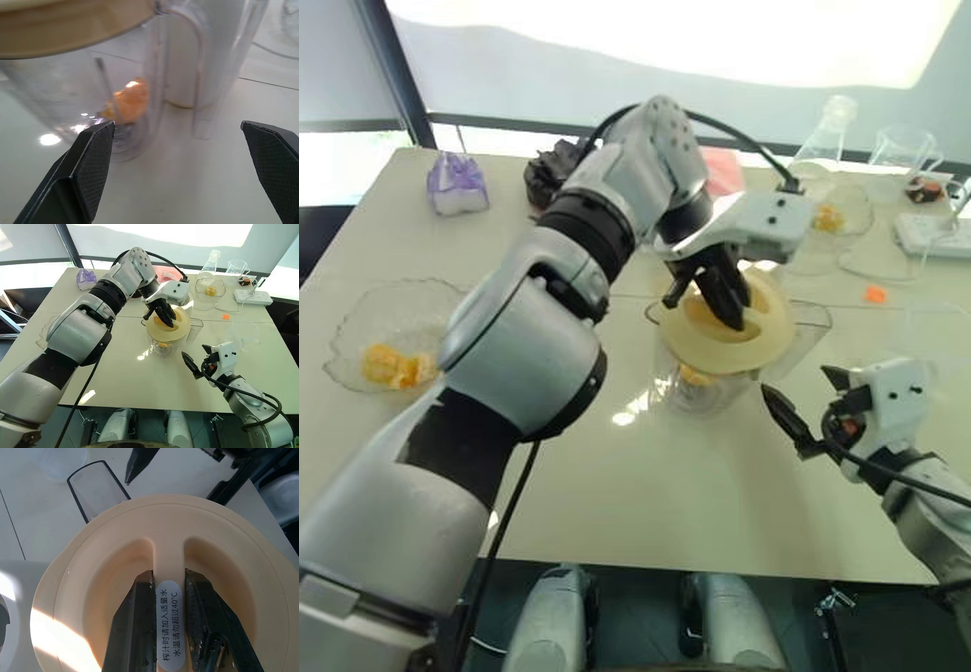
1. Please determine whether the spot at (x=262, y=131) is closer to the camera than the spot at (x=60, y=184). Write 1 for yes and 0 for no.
0
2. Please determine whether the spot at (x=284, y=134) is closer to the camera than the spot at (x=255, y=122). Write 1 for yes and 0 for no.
1
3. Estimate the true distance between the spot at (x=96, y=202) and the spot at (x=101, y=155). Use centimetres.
~1.8 cm
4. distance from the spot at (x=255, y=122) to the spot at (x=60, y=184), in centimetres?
I'd say 9.2 cm.
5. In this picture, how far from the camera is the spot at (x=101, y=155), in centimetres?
8.0 cm or so.
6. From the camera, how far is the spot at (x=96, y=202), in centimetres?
The camera is 7.0 cm from the spot at (x=96, y=202).
